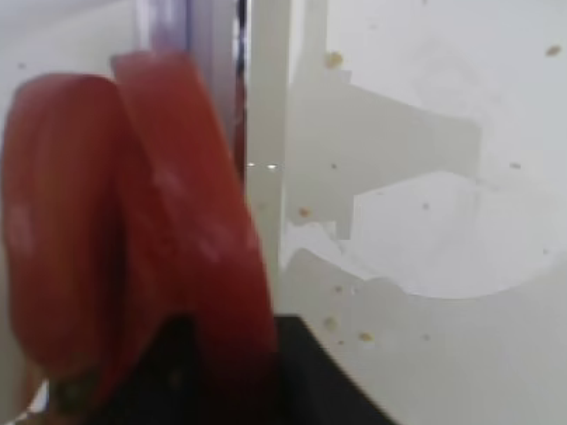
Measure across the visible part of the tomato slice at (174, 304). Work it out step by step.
True size: about 3.8 cm
Edge pixels: (23, 343), (266, 282)
Size in pixels = sqrt((266 - 23)^2 + (343 - 282)^2) = 251 px
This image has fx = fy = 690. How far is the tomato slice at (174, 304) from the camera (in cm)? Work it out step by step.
Depth = focal length * true size / size in pixels = 690 * 3.8 / 251 = 10.4 cm
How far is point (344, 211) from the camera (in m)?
0.158
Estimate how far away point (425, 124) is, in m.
0.151
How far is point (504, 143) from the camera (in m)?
0.151
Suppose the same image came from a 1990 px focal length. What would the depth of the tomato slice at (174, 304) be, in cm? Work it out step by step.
Depth = focal length * true size / size in pixels = 1990 * 3.8 / 251 = 30.1 cm
